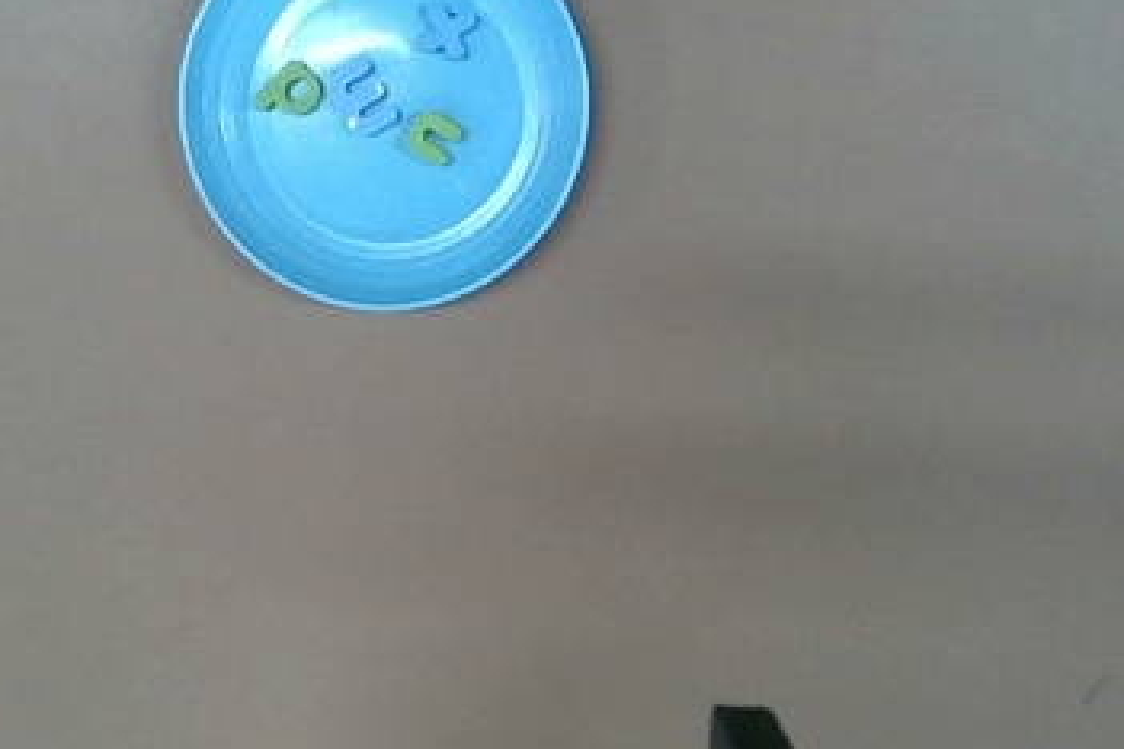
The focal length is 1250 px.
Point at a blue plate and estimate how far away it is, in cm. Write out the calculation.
Position in the image: (385, 72)
Opposite edges: (180, 102), (587, 102)
Size in the image = 587 - 180 = 407 px
True size: about 19.8 cm
Distance from the camera = focal length * true size / size in the image = 1250 * 19.8 / 407 = 60.8 cm
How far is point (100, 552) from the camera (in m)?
0.662
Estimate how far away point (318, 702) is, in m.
0.672
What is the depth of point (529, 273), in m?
0.634
